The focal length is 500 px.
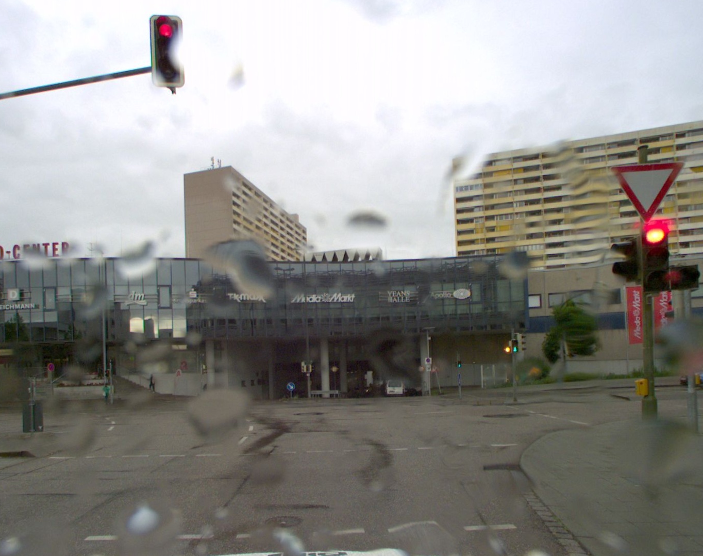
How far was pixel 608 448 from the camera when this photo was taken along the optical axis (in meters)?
8.62

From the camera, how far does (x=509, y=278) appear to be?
48.3 meters

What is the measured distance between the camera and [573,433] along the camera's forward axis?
1066 cm

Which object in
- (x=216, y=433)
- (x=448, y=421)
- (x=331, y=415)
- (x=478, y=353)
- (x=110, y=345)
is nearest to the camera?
(x=216, y=433)

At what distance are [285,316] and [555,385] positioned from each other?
2343 cm

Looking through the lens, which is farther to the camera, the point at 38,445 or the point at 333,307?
the point at 333,307

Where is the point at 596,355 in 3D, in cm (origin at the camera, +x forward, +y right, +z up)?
(5228, 2420, -784)

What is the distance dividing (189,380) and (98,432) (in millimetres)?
34567

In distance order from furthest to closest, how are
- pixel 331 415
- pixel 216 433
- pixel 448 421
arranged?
pixel 331 415, pixel 448 421, pixel 216 433

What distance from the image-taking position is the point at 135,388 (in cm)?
4373

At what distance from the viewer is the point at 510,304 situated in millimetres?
47889

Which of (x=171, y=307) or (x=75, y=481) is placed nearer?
(x=75, y=481)

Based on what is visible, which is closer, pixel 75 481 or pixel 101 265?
pixel 75 481

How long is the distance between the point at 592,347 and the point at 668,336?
558 cm

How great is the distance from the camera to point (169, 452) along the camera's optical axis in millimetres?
9106

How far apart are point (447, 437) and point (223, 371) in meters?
40.5

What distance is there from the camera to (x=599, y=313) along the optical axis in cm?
5294

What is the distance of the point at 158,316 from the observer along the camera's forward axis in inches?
1647

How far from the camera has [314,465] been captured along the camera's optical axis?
7711mm

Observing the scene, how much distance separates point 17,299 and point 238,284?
1862 cm

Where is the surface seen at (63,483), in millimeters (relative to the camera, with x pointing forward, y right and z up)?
(6423, -4134, -2849)

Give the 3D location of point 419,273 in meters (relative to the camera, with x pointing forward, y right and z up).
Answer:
(49.02, 6.21, 0.28)

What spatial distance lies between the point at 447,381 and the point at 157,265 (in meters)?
32.4
